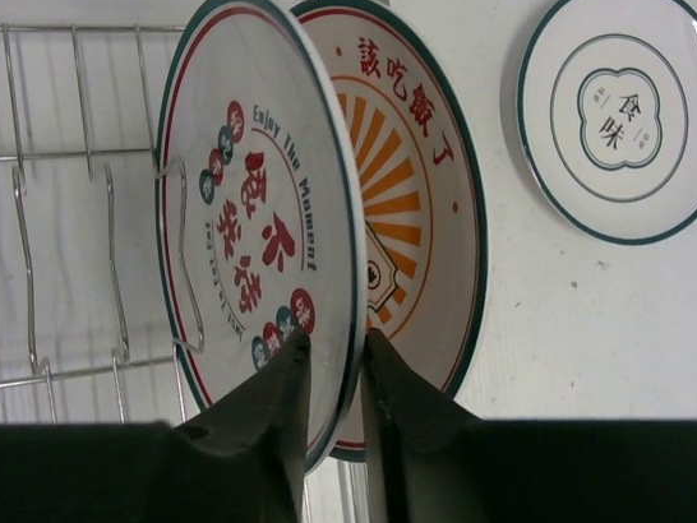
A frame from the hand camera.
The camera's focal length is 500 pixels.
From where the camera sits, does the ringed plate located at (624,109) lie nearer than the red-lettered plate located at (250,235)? no
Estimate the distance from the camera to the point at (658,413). About 370 millimetres.
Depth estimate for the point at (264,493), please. Approximately 80 millimetres.
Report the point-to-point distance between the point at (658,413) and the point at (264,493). Around 385 millimetres.
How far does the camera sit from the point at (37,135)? It's about 252 millimetres away.
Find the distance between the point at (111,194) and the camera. The depth is 262 millimetres.
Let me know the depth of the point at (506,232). Close to 330 millimetres.
